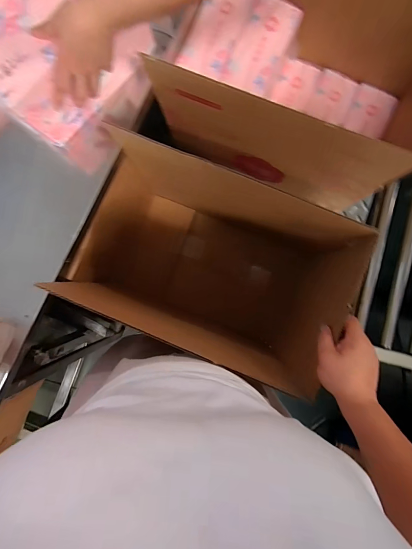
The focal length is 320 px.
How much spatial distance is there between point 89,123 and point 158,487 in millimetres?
576

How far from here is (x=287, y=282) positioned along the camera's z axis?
731mm

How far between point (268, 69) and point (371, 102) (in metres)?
0.275

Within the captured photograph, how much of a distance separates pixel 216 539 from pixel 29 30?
0.601m

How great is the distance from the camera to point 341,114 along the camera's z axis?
70.6 centimetres

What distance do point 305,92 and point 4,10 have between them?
0.570 meters

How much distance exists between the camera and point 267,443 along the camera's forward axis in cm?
23.6

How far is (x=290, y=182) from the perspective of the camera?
70.9 centimetres

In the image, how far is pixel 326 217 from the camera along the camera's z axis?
1.726 feet

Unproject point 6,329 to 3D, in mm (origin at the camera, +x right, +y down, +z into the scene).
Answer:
(-344, 94, 543)

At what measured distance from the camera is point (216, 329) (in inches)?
31.31

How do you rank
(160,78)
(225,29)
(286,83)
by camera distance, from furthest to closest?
(286,83), (225,29), (160,78)

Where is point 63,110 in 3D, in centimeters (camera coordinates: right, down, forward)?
(-22.7, -26.1, 50.2)

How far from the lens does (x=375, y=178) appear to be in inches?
22.04

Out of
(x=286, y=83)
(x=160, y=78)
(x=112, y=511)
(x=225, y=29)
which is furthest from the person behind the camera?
(x=286, y=83)

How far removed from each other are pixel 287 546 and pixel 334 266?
1.815 ft

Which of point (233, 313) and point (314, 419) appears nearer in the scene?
point (314, 419)

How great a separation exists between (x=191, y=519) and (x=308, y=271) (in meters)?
0.590

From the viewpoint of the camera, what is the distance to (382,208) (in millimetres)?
860

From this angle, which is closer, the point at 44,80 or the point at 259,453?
the point at 259,453

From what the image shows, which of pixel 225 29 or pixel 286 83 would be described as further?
pixel 286 83

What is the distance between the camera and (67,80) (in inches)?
17.73

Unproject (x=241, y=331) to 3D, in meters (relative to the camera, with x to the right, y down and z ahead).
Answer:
(0.088, 0.140, 0.772)
